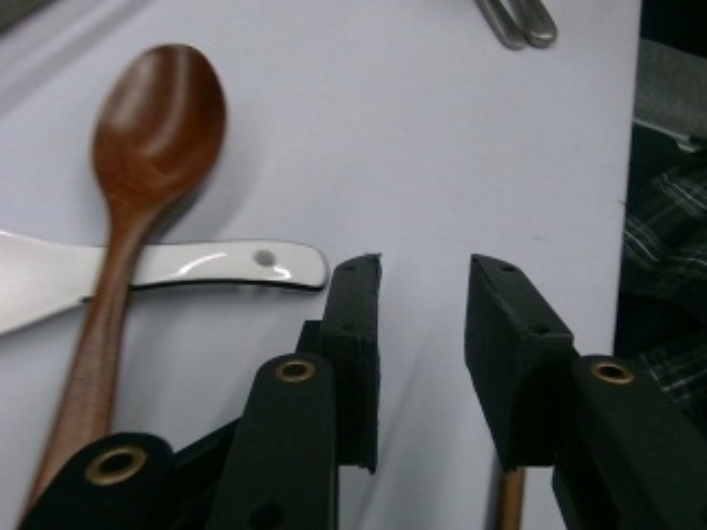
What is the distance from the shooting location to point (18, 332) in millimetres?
139

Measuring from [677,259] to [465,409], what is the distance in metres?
0.206

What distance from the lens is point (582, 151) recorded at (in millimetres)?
202

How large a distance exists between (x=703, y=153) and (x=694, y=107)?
96.8 centimetres

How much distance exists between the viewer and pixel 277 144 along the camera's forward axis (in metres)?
0.188

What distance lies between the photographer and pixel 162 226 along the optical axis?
0.162 m

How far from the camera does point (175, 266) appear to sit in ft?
0.455

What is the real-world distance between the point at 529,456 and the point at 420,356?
0.069 m

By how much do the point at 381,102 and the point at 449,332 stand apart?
109 mm

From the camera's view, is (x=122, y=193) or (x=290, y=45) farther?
(x=290, y=45)

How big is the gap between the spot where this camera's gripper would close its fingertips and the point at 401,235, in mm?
60

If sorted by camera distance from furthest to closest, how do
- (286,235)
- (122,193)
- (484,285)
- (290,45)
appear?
(290,45), (286,235), (122,193), (484,285)

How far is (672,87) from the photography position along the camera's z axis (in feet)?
3.667

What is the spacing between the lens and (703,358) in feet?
0.731

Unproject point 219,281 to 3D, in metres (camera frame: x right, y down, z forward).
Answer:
(-0.038, 0.005, 0.140)

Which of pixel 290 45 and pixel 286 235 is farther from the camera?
pixel 290 45

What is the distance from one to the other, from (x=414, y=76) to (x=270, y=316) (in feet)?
0.445

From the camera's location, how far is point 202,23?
224mm

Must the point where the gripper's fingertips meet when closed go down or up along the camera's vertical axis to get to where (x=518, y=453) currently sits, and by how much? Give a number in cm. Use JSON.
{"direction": "down", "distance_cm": 2.5}

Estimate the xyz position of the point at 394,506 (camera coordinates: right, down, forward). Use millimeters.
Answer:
(11, 63, 123)

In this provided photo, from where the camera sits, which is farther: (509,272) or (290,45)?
(290,45)

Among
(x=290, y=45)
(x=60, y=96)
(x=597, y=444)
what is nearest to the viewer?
(x=597, y=444)

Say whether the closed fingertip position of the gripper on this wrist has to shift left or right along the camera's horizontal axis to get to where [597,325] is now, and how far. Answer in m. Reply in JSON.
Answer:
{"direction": "right", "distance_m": 0.066}

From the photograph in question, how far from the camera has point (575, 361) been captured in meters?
0.071

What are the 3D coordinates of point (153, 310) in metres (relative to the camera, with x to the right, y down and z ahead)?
(-0.059, 0.014, 0.146)

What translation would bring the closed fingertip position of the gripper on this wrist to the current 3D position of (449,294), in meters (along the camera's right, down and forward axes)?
(0.015, 0.004, 0.047)

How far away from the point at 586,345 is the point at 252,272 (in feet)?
0.358
